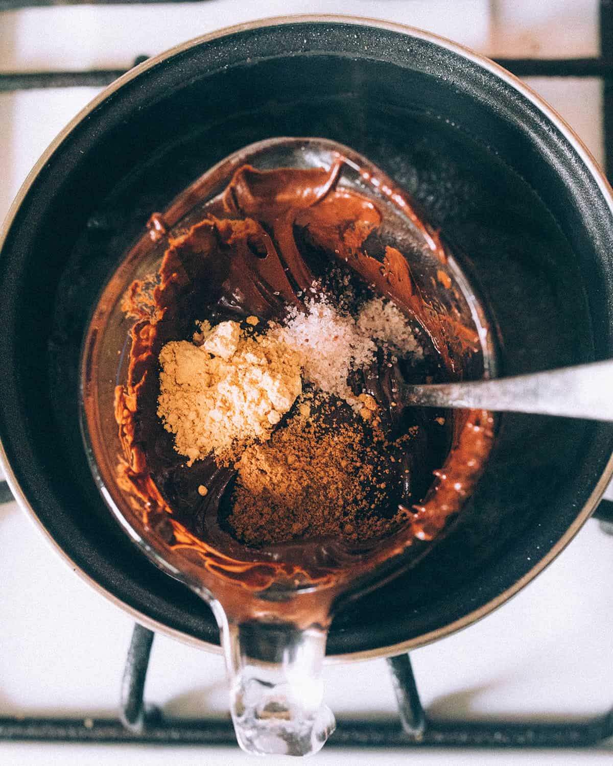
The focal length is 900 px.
Of the brown powder pile at (312, 483) and the glass measuring cup, the one you would call bigger is the glass measuring cup.
The estimated width of the yellow powder pile at (225, 388) is 42 mm.
Edge to edge, the melted chocolate spans 104 mm.
Edge to edge, the glass measuring cup spans 99 mm.
The white salt pile at (345, 341) is roughly 36 mm across.
The camera sees the brown powder pile at (312, 483) at a depth of 262 mm.
For the glass cup handle at (277, 686), the width is 25 mm.
As the crow flies, the white salt pile at (345, 341) to the glass measuring cup at (275, 575) is 70 mm.
